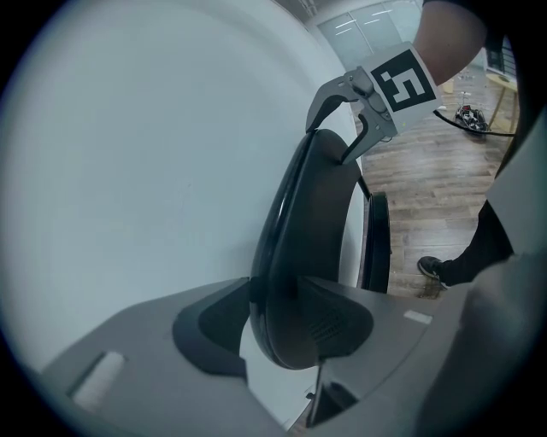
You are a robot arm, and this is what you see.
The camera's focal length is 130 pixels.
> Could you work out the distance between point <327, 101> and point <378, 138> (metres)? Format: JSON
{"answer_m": 0.098}
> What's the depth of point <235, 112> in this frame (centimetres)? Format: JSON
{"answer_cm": 15.8}
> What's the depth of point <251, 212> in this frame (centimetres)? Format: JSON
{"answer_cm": 17.1}
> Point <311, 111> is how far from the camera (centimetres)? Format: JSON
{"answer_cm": 17.9}
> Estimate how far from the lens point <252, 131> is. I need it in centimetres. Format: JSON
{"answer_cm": 17.8}
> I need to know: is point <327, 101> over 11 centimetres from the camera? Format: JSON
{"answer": true}
